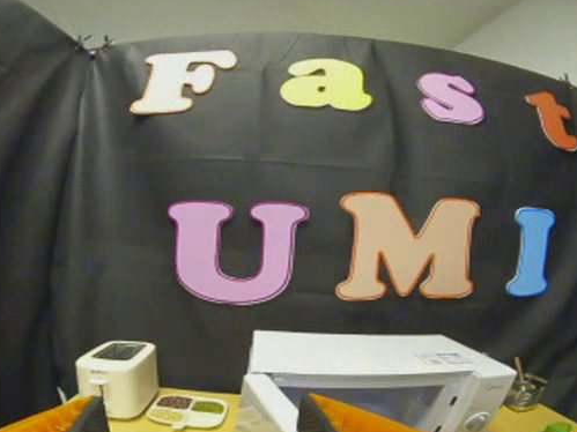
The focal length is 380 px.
Prompt: point 430,153 or the toaster at pixel 118,377 nearer to camera
Answer in a sentence.
Response: The toaster at pixel 118,377 is closest.

Prompt: I want the one farther from the camera, the small dish at pixel 187,408 or point 147,72. Answer in a sentence.
Response: Point 147,72 is more distant.

Prompt: Looking at this photo, what's the depth of point 180,92? Answer in a sentence.
Response: The depth is 0.85 metres.

Prompt: Measure how far the small dish at pixel 187,408 and point 117,82 are from each other. Answer in a sentence.
Response: I'd say 0.94 metres.

Prompt: What depth would a depth sensor at the camera report for point 112,114? Tell me briefly.
Response: Looks like 0.84 metres.

Prompt: Give me the range from the camera to point 442,116. Answer in a sentence.
Response: The depth is 0.90 metres.

Prompt: depth of point 71,280
Tell me briefly.
Response: About 0.78 metres.

Prompt: Find the distance between point 71,280 and point 112,114. Answer in a sentence.
Response: The distance is about 0.49 metres.

